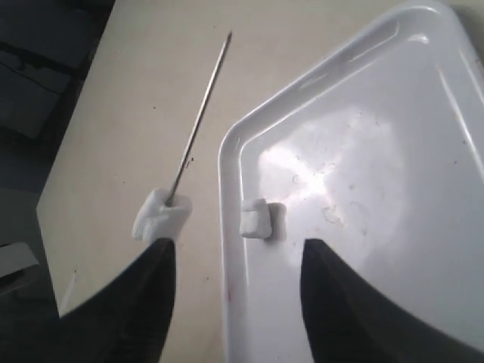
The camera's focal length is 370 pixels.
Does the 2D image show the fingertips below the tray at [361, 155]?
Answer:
Yes.
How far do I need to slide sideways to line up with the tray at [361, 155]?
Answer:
It's 2.7 in right.
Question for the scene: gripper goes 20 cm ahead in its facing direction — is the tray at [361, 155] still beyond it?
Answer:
no
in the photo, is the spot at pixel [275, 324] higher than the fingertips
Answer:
No.
